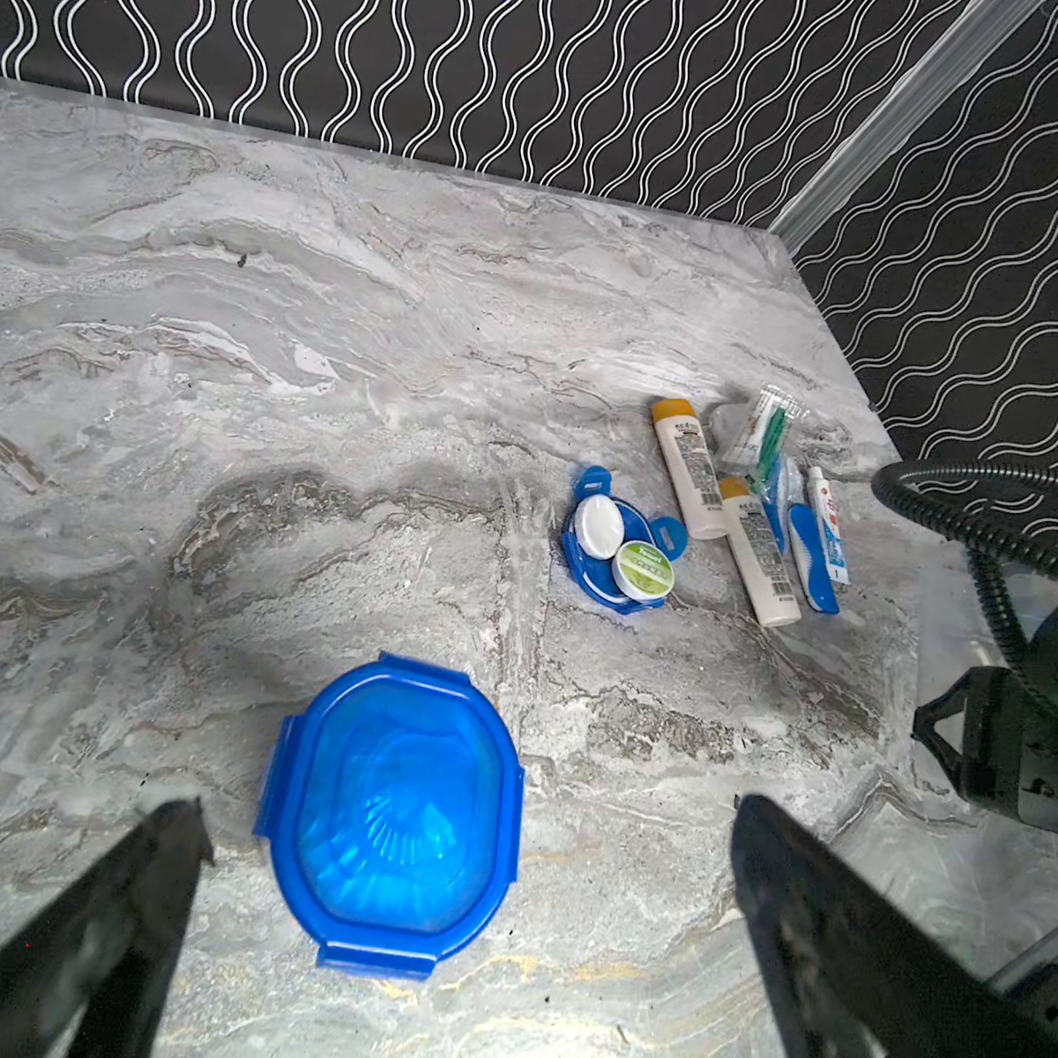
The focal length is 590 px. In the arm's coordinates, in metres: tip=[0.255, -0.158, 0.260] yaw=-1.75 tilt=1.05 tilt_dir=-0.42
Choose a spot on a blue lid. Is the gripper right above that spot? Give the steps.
Blue lid: at (390, 817)
Going straight down, the gripper lands at: (335, 853)
Error right in the picture: about 0.017 m
Error up in the picture: about 0.009 m
Picture right, in the arm's axes = (cos(yaw), sin(yaw)) = (cos(-1.75), sin(-1.75)) = (-0.178, -0.984)
Picture up, in the arm's axes = (-sin(yaw), cos(yaw)) = (0.984, -0.178)
Move = error right * picture right + error up * picture up = 0.017 * (-0.178, -0.984) + 0.009 * (0.984, -0.178) = (0.006, -0.018) m
Goal = tip + move = (0.255, -0.158) + (0.006, -0.018) = (0.261, -0.176) m
Distance to move = sqrt(0.006^2 + (-0.018)^2) = 0.019 m
Lined up (within 0.02 m)? 0.019 < 0.02, so yes
